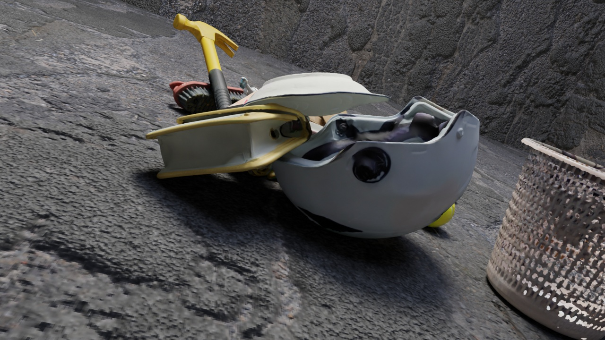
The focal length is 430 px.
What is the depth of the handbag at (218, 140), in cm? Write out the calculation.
Opposite edges: (160, 151), (310, 129)
True size across the view ≈ 18.2 cm
Size in pixels = √((310 − 160)² + (151 − 129)²) = 152 px
Depth = focal length × true size / size in pixels = 430 × 18.2 / 152 = 51.5 cm
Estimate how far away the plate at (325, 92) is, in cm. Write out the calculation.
Opposite edges: (244, 105), (388, 96)
True size across the view ≈ 17.8 cm
Size in pixels = √((388 − 244)² + (105 − 96)²) = 144 px
Depth = focal length × true size / size in pixels = 430 × 17.8 / 144 = 53.2 cm
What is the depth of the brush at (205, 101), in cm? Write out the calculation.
Opposite edges: (173, 96), (244, 96)
True size across the view ≈ 13.8 cm
Size in pixels = 244 − 173 = 71 px
Depth = focal length × true size / size in pixels = 430 × 13.8 / 71 = 83.6 cm
